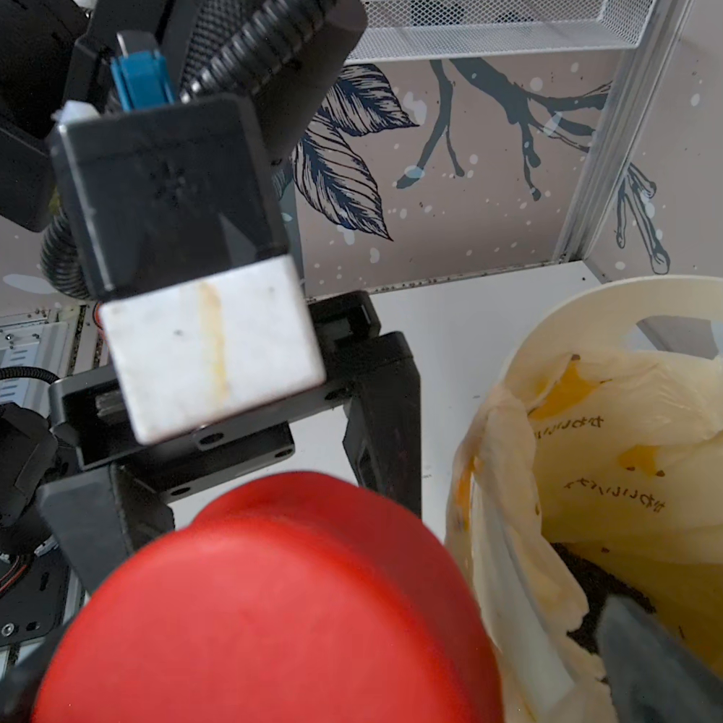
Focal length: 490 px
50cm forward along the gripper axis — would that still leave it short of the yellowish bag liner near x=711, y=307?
No

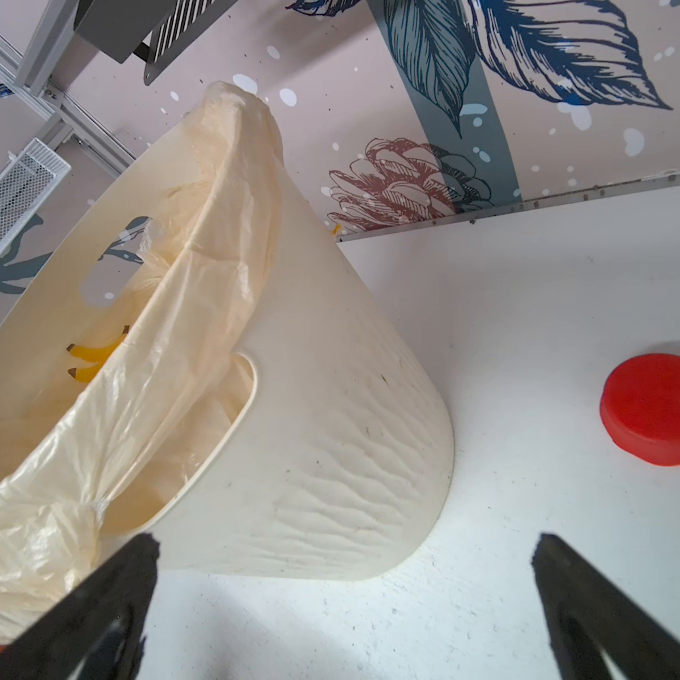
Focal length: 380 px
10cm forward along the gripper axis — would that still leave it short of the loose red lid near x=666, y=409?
Yes

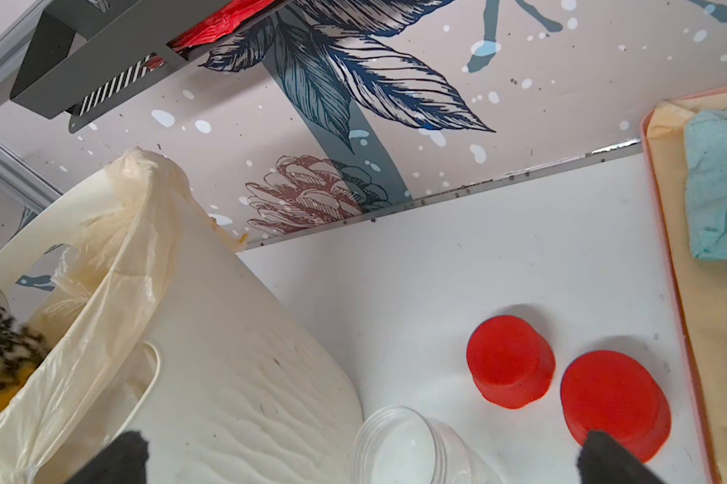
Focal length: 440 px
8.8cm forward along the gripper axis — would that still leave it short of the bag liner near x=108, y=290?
Yes

